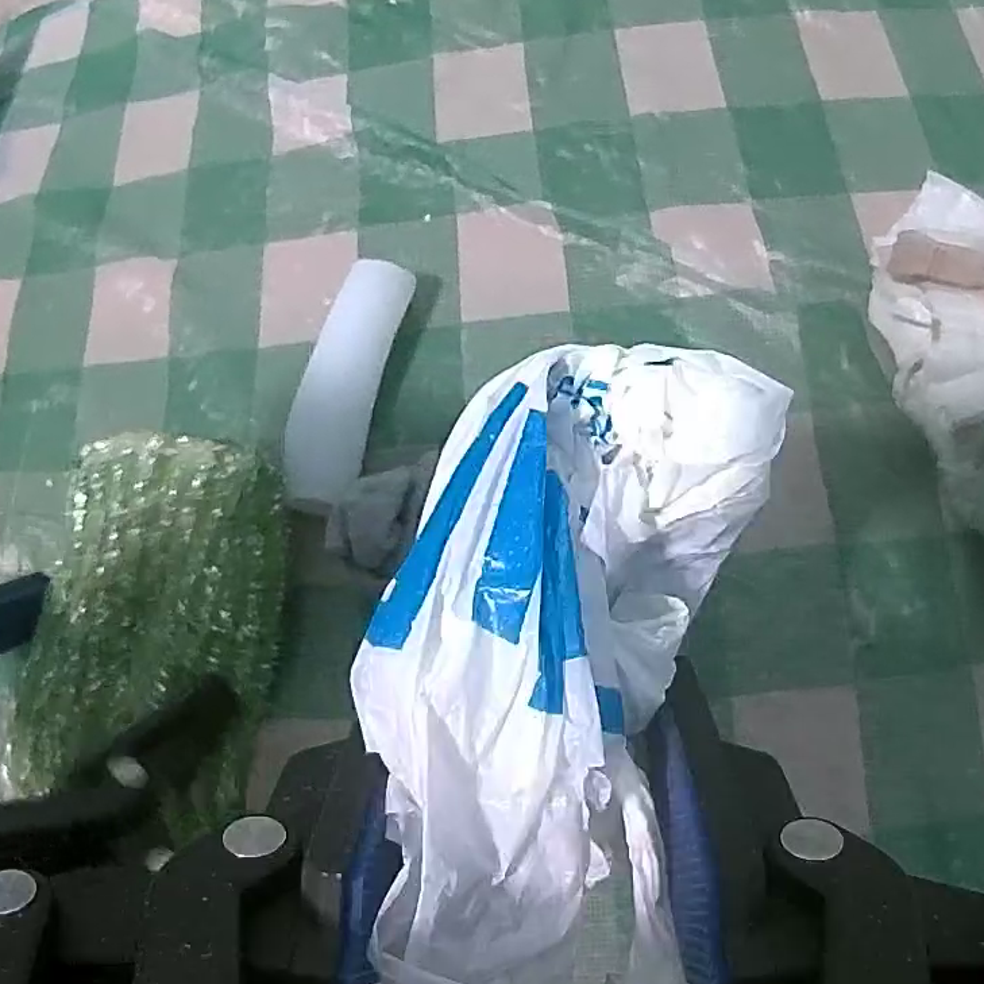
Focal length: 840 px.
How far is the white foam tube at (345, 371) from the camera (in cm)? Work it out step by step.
Real span ≈ 6.8 cm
Opposite edges: (306, 507), (378, 261)
Span in the image = √((378 − 306)² + (507 − 261)²) = 256 px
Distance = focal length × real span ÷ span in the image = 840 × 6.8 ÷ 256 = 22.3 cm
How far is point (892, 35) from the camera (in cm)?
22.4
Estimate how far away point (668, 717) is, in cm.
9.6
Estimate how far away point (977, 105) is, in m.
0.216
